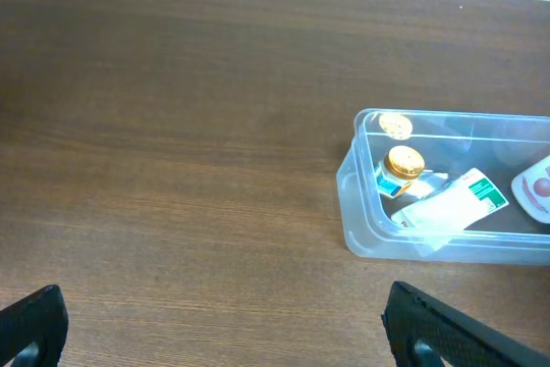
Operator: How much lateral travel brings the tool tip in line with the small gold-lidded jar seen at <398, 169>, in m? Leave out the unit. Positive means left.
Robot: -0.181
Operator: How much lateral travel brings the tool tip in line with the small white bottle seen at <532, 184>, in m? Leave out the unit. Count left as positive.
Robot: -0.342
Operator: How much lateral travel brings the tool tip in line with the container seen at <491, 143>, in m? Leave out the unit. Count left as positive.
Robot: -0.287
